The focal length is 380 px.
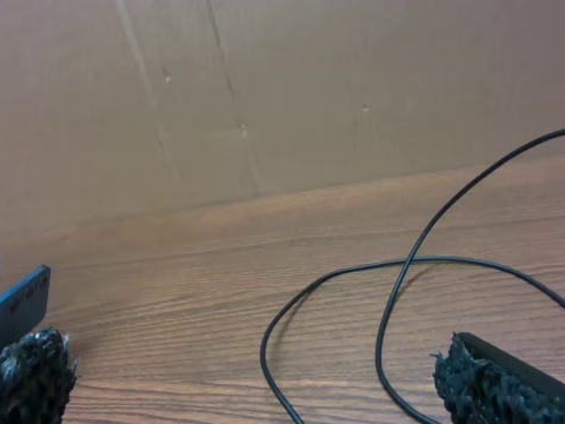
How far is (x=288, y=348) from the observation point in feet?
1.123

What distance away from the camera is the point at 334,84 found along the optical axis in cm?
56.3

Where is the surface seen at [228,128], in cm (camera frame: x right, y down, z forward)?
(-8.7, -13.5, 61.6)

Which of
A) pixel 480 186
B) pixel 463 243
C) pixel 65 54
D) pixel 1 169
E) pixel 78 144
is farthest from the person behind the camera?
pixel 1 169

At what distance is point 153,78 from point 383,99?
0.356m

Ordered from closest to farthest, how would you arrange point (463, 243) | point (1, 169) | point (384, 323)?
point (384, 323), point (463, 243), point (1, 169)

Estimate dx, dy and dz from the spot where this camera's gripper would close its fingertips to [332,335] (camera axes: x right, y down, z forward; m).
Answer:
(0.049, 0.076, 0.250)

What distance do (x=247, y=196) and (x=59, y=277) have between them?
32.0 centimetres

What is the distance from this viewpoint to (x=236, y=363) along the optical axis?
0.338m

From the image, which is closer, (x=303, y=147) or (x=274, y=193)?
(x=303, y=147)

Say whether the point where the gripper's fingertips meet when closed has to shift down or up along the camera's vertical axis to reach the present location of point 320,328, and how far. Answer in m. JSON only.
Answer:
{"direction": "down", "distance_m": 0.073}

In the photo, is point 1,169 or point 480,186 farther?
point 1,169

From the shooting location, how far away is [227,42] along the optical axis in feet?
1.831

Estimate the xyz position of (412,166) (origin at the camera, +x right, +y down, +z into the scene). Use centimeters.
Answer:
(20.1, -7.0, 60.1)

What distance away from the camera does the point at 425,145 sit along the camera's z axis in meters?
0.584

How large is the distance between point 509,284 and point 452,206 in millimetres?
157

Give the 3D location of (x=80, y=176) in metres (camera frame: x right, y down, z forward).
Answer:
(-0.377, -0.067, 0.693)

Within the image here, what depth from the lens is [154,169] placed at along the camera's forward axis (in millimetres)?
666

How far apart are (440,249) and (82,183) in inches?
24.40

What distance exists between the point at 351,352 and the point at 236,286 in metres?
0.166

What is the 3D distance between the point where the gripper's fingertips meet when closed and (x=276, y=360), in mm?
255

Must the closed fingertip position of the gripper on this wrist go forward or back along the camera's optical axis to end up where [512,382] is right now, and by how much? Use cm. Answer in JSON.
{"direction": "back", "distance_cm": 2.2}

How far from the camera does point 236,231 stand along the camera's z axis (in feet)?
1.848

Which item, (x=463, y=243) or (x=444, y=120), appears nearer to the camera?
(x=463, y=243)

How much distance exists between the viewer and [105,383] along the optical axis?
0.348 m

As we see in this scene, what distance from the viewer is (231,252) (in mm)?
513

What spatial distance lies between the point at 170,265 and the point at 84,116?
0.329 metres
